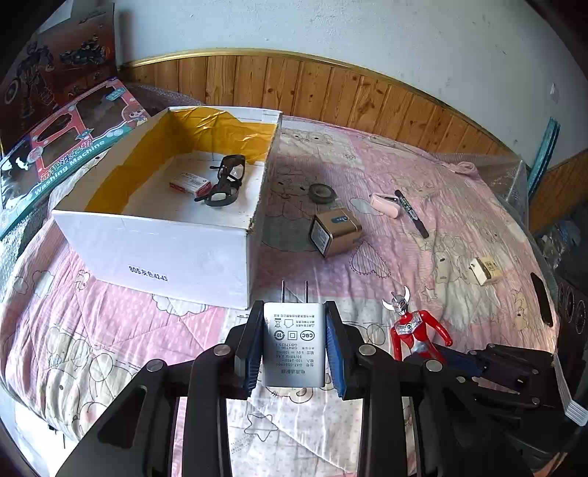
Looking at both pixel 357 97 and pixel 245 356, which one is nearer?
pixel 245 356

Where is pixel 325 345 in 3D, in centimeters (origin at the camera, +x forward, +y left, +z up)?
(10.2, -1.5, -4.7)

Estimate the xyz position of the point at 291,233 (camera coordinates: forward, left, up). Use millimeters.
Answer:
(321, 3, 22)

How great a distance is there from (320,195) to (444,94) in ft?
2.09

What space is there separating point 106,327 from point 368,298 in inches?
12.69

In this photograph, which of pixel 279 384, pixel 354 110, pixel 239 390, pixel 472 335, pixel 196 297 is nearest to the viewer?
pixel 239 390

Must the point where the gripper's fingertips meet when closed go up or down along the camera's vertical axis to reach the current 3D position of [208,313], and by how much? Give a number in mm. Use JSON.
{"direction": "down", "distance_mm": 35}

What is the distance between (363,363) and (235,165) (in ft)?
1.25

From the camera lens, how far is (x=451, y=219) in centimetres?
43.5

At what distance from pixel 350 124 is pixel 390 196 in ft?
1.23

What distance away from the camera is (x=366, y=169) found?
496mm

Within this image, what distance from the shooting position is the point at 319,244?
0.994ft

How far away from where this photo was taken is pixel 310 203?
1.223 feet

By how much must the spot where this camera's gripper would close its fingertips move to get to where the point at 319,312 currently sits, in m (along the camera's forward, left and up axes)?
(-0.026, -0.013, 0.004)

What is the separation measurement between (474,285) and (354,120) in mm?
582

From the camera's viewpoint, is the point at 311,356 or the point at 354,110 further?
the point at 354,110

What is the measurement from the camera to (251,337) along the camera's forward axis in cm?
8.7

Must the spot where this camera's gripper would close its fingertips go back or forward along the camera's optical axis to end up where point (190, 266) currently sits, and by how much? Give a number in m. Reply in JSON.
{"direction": "forward", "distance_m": 0.048}

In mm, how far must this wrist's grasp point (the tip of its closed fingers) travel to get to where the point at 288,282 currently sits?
138

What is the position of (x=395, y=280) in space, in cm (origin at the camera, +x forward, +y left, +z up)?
(29.6, -14.4, -4.5)

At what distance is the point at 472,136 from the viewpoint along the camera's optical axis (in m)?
0.59

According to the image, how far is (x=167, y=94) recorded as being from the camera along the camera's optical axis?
49.3 centimetres

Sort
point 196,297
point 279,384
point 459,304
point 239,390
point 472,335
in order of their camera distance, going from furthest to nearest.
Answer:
point 459,304 → point 472,335 → point 196,297 → point 279,384 → point 239,390

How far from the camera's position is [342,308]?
25.6cm

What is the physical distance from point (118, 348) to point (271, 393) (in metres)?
0.17

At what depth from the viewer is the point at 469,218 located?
466mm

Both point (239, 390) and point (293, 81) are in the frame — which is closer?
point (239, 390)
